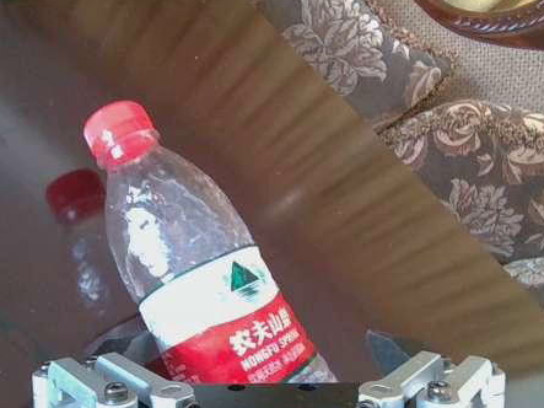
Q1. How far away from the viewer does the bottle located at (198, 273) sit in m?
A1. about 0.181 metres

Q2. From where this photo was taken, how far away is the spot at pixel (507, 199) in m?
A2. about 1.421 metres

Q3. what is distance of the spot at pixel (376, 49) to the camera
Use m.
A3. about 1.353 metres

Q4. Estimate the distance between the camera and the spot at pixel (496, 309). Use m.
A4. about 0.470 metres

